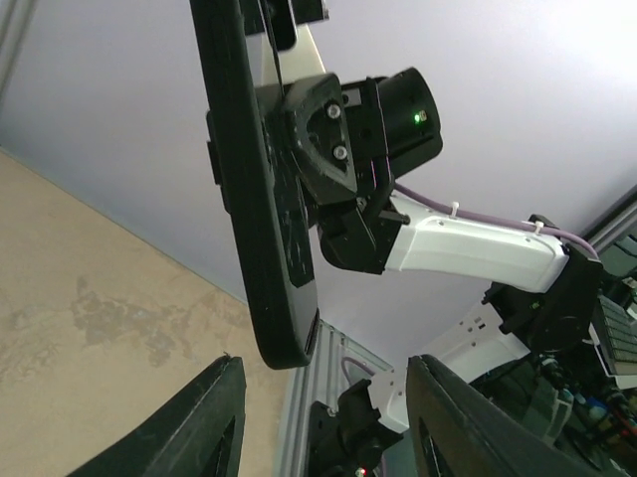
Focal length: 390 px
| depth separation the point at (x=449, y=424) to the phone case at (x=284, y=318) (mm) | 35 |
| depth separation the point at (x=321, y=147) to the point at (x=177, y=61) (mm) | 443 |
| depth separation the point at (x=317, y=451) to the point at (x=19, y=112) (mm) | 129 |
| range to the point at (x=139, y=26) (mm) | 619 |
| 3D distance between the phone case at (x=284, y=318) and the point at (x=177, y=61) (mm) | 663 |
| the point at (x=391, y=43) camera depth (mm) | 605 |
